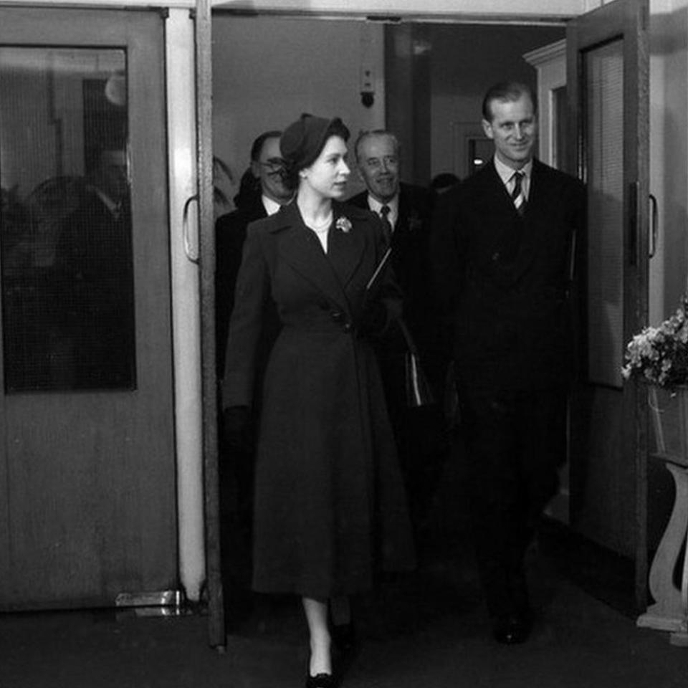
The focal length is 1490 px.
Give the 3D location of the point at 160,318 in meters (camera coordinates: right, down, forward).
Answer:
(-0.67, -0.09, 5.44)

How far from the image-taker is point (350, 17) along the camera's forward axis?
5.54m

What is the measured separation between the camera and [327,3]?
17.9 ft

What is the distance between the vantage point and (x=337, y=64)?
9.36 meters

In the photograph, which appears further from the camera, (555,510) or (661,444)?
(555,510)

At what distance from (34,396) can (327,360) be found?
4.85 feet

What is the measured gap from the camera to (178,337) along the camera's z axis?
215 inches

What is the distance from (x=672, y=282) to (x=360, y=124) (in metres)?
3.91

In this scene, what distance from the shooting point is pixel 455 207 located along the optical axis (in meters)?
4.99

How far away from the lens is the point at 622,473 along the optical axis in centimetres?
545

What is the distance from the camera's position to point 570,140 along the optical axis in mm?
5797

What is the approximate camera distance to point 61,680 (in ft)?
15.0

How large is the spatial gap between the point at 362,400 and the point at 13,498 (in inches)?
64.9

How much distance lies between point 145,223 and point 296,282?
1.23m

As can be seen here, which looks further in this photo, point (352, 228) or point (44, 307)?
point (44, 307)

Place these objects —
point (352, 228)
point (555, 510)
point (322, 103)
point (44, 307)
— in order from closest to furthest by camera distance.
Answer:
point (352, 228) → point (44, 307) → point (555, 510) → point (322, 103)

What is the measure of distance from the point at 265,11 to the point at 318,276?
4.85 ft

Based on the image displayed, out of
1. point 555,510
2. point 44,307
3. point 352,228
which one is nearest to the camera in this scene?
point 352,228

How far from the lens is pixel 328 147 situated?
14.2ft

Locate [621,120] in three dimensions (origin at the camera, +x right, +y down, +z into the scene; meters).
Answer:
(1.02, -0.82, 5.45)

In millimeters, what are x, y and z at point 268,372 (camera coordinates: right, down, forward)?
(-226, 85, 4445)

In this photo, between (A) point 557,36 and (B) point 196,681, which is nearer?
(B) point 196,681

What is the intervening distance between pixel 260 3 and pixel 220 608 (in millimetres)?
2175
